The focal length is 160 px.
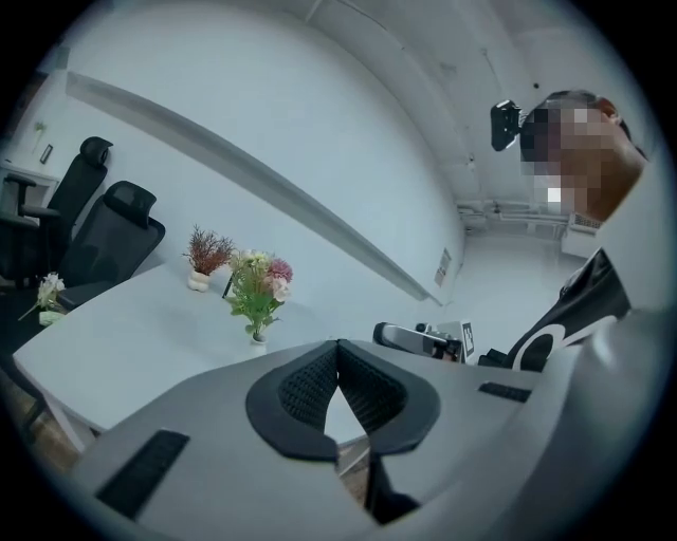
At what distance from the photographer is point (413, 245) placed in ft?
5.372

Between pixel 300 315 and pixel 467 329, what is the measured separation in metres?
0.942

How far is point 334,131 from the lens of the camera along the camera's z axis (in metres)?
0.951

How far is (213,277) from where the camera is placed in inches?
30.92

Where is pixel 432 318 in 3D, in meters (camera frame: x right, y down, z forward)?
(1.660, 0.904, 2.450)

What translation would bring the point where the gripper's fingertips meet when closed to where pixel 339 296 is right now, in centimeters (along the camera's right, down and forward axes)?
(1.6, 21.6, 131.1)

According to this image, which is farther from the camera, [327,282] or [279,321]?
[327,282]

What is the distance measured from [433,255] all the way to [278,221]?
6.296ft

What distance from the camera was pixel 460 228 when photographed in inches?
95.34

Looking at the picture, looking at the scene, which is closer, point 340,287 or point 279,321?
point 279,321

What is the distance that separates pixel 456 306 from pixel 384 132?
9.132ft

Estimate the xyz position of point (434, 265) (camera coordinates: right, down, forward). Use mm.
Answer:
(1354, -12, 2004)

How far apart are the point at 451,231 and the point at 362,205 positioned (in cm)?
191.2

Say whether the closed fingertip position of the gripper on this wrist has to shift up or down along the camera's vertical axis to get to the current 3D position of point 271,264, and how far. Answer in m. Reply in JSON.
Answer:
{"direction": "up", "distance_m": 0.057}

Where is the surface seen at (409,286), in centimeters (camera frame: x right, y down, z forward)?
(98.2, 27.1, 200.7)

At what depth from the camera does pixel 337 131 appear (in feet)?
3.156

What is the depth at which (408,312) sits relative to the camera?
2.127m

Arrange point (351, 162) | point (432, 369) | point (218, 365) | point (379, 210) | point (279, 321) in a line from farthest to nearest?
point (379, 210)
point (351, 162)
point (279, 321)
point (218, 365)
point (432, 369)

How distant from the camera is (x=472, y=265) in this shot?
240.9 cm

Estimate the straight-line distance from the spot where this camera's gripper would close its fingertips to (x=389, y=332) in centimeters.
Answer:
8.7

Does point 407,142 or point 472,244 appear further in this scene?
point 472,244

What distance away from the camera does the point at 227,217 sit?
2.829 ft

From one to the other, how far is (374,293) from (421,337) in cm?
153.8

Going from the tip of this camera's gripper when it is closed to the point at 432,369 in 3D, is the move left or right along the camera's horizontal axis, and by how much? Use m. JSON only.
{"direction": "right", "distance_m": 0.040}

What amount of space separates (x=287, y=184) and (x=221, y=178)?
16.73 inches

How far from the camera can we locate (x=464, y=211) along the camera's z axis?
2.197 metres

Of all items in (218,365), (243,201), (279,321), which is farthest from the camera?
(243,201)
